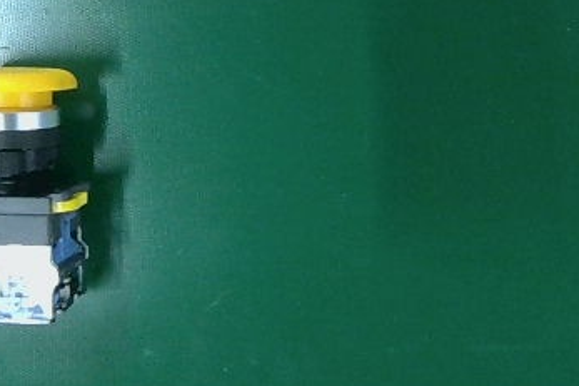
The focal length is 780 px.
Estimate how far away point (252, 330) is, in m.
0.264
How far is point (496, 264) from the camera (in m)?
0.259
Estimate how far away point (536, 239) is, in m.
0.258
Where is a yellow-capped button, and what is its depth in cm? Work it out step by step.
Location: (4, 87)
Endpoints: (12, 67), (12, 109)
Size in the image = 109 - 67 = 42 px
Actual size ≈ 1.4 cm
Depth = focal length × actual size / size in the image = 780 × 1.4 / 42 = 26.0 cm
